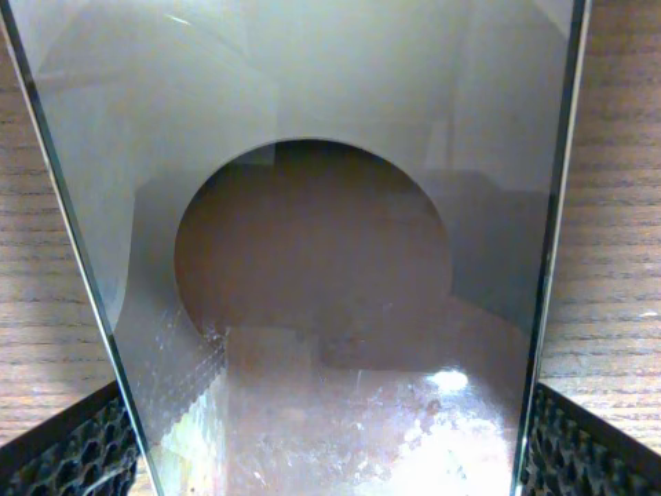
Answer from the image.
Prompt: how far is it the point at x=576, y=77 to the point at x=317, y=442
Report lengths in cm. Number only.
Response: 8.3

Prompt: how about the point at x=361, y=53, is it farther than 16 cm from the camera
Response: No

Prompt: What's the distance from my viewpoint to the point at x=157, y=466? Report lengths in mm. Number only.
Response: 97

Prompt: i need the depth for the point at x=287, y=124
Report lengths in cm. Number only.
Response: 7.1

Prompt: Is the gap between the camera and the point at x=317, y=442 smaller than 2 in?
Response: No

